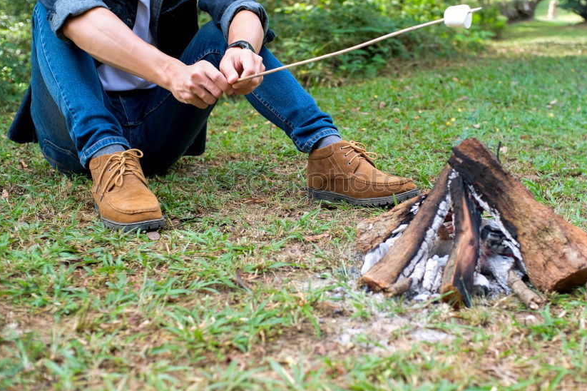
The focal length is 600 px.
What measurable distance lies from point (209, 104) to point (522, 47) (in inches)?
306

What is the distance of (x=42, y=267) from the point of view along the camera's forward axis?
71.6 inches

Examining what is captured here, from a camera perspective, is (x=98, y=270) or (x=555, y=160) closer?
(x=98, y=270)

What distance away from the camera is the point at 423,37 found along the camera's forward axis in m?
7.01

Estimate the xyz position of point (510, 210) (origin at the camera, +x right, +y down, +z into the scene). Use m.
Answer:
(0.63, 0.04, 1.73)

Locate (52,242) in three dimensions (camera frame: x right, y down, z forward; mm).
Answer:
(-808, 159, 2013)

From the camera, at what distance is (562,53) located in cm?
772

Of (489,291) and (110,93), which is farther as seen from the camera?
(110,93)

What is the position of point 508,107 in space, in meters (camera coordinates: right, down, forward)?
(1.60, -0.66, 4.42)

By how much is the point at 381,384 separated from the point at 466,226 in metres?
0.58

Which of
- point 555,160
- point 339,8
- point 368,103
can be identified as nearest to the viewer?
point 555,160

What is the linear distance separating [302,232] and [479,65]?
17.1ft

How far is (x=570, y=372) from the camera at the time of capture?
4.37 ft

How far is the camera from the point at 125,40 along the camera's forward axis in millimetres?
1985

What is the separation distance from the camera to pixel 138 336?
1.48 m

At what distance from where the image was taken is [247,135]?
3.84m

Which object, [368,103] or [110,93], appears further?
[368,103]

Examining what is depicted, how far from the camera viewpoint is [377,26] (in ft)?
20.8

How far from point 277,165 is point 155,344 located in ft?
5.63

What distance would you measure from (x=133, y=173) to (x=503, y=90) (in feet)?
12.2

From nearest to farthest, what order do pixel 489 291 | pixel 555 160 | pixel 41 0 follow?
pixel 489 291 → pixel 41 0 → pixel 555 160

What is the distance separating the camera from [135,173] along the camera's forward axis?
2.17 m

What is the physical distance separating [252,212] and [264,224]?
149 mm
